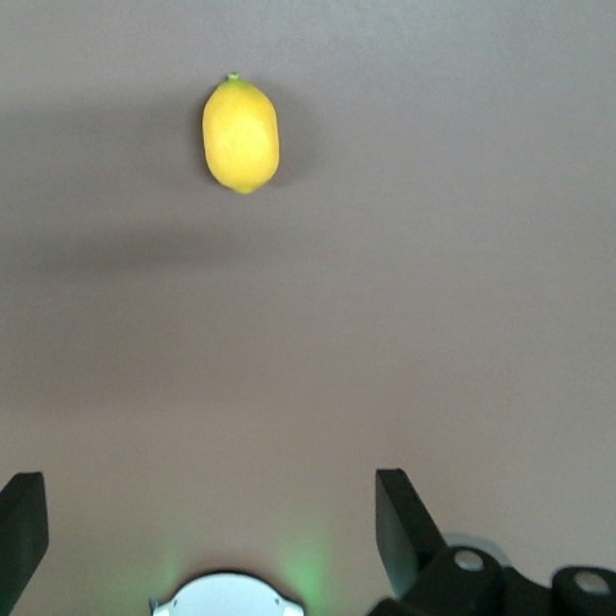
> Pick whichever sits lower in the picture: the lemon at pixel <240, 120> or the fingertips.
The fingertips.
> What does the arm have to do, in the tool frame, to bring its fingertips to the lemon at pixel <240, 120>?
Right by 7 mm; up by 144 mm; forward by 274 mm.
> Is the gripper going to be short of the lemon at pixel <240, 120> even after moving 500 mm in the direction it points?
No.
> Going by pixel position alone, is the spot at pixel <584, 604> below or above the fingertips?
Below.
